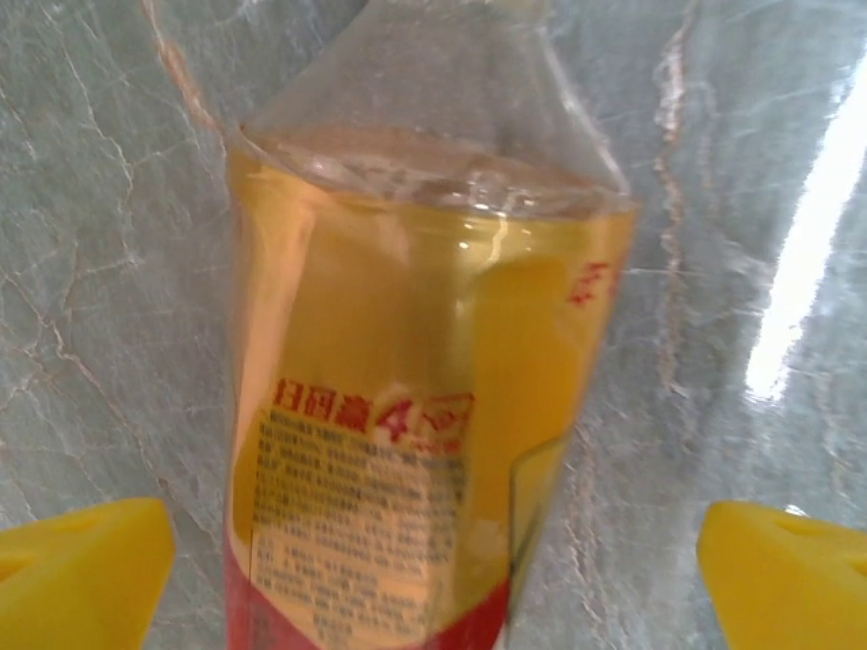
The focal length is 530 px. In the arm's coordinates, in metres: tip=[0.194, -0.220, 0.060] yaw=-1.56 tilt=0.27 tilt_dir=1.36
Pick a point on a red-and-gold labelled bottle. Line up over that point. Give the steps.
Red-and-gold labelled bottle: pixel (420, 406)
Going straight down, the gripper lands at: (433, 523)
Gap right in the picture ≈ 0.002 m
Gap up in the picture ≈ 0.033 m
Picture right, in the arm's axes = (cos(yaw), sin(yaw)) = (cos(-1.56), sin(-1.56)) = (0.011, -1.000)
Picture up, in the arm's axes = (-sin(yaw), cos(yaw)) = (1.000, 0.011)
Move = gap right × picture right + gap up × picture up = 0.002 × (0.011, -1.000) + 0.033 × (1.000, 0.011) = (0.033, -0.002) m
Goal = tip + move = (0.194, -0.220) + (0.033, -0.002) = (0.227, -0.222) m
Length of the move = √(0.033² + (-0.002)²) = 0.033 m
Lined up to begin with (within 0.02 m)? 0.033 ≥ 0.02, so no
